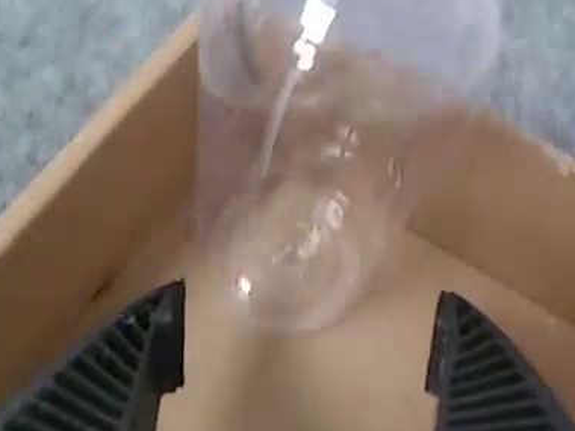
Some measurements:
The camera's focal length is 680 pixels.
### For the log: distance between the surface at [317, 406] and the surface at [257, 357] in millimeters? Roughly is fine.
18

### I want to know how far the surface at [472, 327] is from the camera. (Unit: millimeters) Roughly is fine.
102

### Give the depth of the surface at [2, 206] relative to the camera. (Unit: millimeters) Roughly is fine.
173

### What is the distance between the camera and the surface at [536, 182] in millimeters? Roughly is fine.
151

